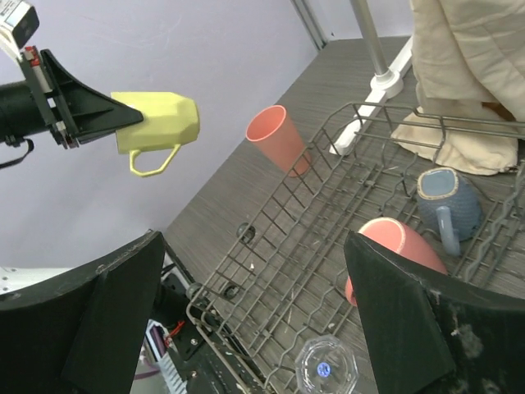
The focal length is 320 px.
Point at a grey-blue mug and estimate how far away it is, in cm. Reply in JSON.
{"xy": [449, 207], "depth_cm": 35.5}
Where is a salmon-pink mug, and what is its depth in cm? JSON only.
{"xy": [390, 233], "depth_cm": 33.9}
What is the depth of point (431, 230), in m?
0.39
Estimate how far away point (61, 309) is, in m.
0.07
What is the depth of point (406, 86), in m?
0.61
